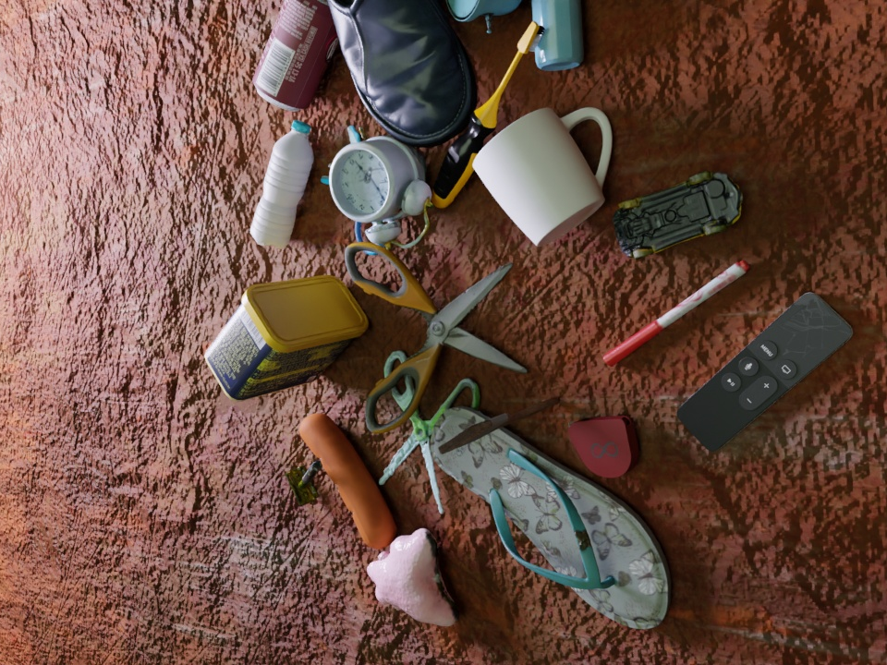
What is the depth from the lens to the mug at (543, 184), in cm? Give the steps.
Opposite edges: (499, 207), (610, 123)
Real span parallel to the image plane: about 11.5 cm
Span in pixels = sqrt((610 - 499)^2 + (207 - 123)^2) = 139 px
Focal length: about 850 px
Depth = focal length * real span / span in pixels = 850 * 11.5 / 139 = 70.3 cm
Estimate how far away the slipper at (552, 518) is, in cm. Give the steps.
Opposite edges: (430, 444), (670, 594)
Real span parallel to the image plane: about 25.3 cm
Span in pixels = sqrt((670 - 430)^2 + (594 - 444)^2) = 283 px
Depth = focal length * real span / span in pixels = 850 * 25.3 / 283 = 76.0 cm
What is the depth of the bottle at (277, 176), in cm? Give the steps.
Opposite edges: (302, 121), (265, 246)
Real span parallel to the image plane: about 13.9 cm
Span in pixels = sqrt((302 - 265)^2 + (246 - 121)^2) = 130 px
Depth = focal length * real span / span in pixels = 850 * 13.9 / 130 = 90.9 cm
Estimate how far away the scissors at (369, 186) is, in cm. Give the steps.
Opposite edges: (379, 135), (380, 245)
Real span parallel to the image plane: about 11.1 cm
Span in pixels = sqrt((380 - 379)^2 + (245 - 135)^2) = 110 px
Depth = focal length * real span / span in pixels = 850 * 11.1 / 110 = 85.8 cm
